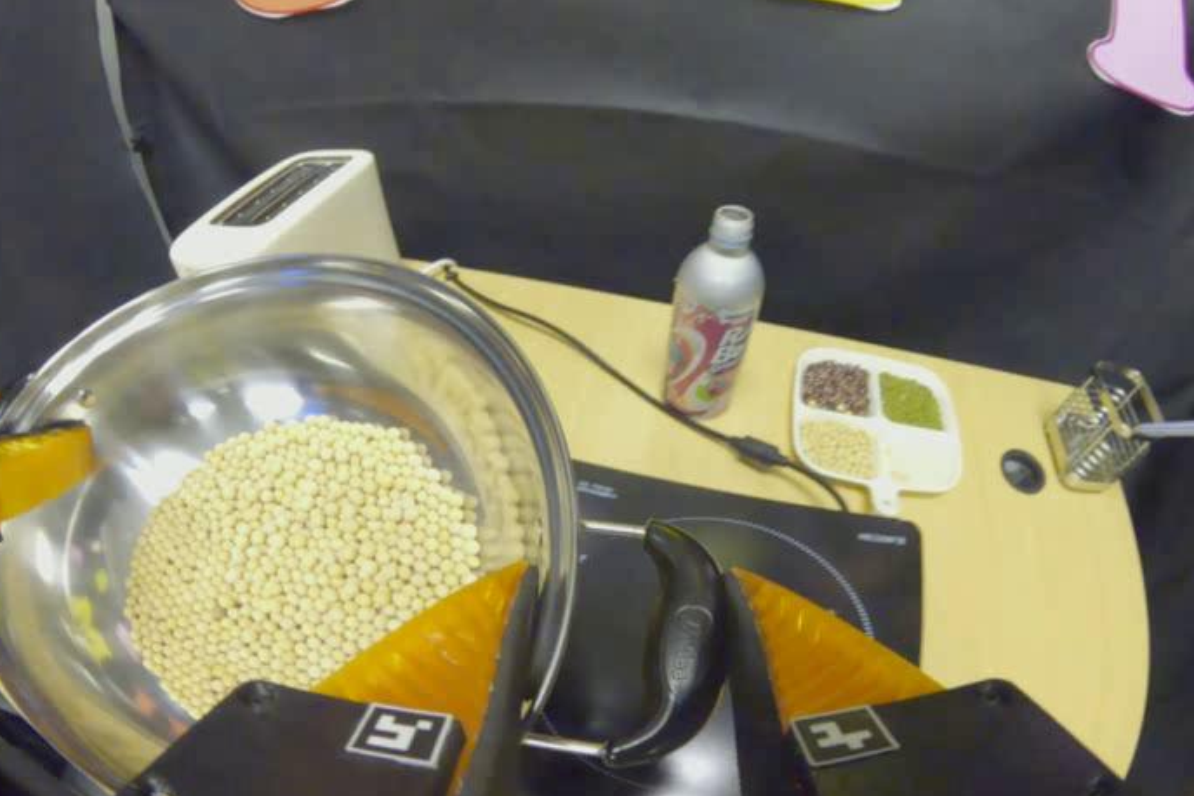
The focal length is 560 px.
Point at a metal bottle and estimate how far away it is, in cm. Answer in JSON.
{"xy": [713, 311], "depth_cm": 38.3}
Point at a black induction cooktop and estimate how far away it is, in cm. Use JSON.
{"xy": [805, 555], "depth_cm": 31.5}
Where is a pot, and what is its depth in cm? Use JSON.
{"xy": [284, 402], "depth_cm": 23.4}
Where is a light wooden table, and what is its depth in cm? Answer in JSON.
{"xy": [1031, 590], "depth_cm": 31.2}
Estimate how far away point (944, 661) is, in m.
0.280
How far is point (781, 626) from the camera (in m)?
0.103
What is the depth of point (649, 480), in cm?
35.8
